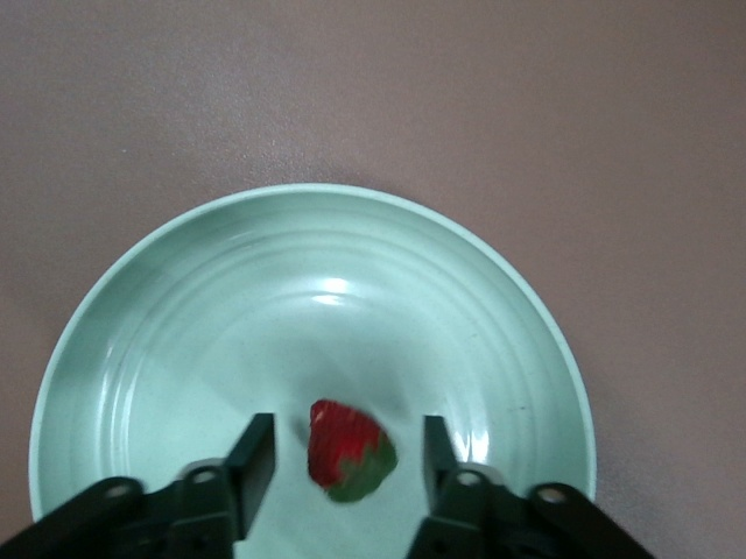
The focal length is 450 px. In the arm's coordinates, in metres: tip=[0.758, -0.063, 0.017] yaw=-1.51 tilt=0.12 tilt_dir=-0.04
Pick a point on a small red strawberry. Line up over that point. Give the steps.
Small red strawberry: pixel (351, 451)
Where the gripper would land: (348, 455)
Error right in the picture ≈ 0.002 m
Error up in the picture ≈ 0.005 m
Picture right, in the arm's axes = (cos(yaw), sin(yaw)) = (cos(-1.51), sin(-1.51)) = (0.061, -0.998)
Picture up, in the arm's axes = (-sin(yaw), cos(yaw)) = (0.998, 0.061)
Move = error right * picture right + error up * picture up = 0.002 * (0.061, -0.998) + 0.005 * (0.998, 0.061) = (0.005, -0.002) m
New position = tip + move = (0.758, -0.063) + (0.005, -0.002) = (0.763, -0.065) m
Length of the move = sqrt(0.005^2 + (-0.002)^2) = 0.005 m
Lined up already (within 0.02 m)? 0.005 < 0.02, so yes
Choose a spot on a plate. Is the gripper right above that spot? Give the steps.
Plate: pixel (275, 299)
Where the gripper would land: (348, 455)
Error right in the picture ≈ -0.028 m
Error up in the picture ≈ 0.057 m
Picture right, in the arm's axes = (cos(yaw), sin(yaw)) = (cos(-1.51), sin(-1.51)) = (0.061, -0.998)
Picture up, in the arm's axes = (-sin(yaw), cos(yaw)) = (0.998, 0.061)
Move = error right * picture right + error up * picture up = -0.028 * (0.061, -0.998) + 0.057 * (0.998, 0.061) = (0.055, 0.031) m
New position = tip + move = (0.758, -0.063) + (0.055, 0.031) = (0.813, -0.032) m
Length of the move = sqrt(0.055^2 + 0.031^2) = 0.063 m
Lined up (within 0.02 m)? 0.063 >= 0.02, so no
